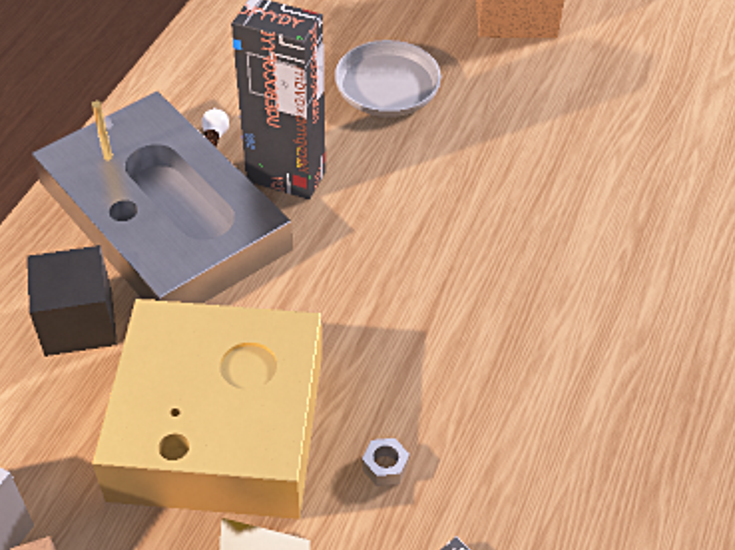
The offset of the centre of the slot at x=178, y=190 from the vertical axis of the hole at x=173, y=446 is 22.4cm.
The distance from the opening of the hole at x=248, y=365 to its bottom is 0.4cm.
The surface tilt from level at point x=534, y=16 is 90 deg.
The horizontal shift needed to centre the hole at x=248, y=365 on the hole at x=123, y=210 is 17.5cm.
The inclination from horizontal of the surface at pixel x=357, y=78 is 1 deg.
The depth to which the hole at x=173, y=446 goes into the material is 1.7cm.
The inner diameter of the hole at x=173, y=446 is 1.9cm.
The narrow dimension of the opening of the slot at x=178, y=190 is 4.1cm.
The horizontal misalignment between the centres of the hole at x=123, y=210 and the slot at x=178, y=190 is 4.3cm.
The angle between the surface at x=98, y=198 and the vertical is 90 deg.
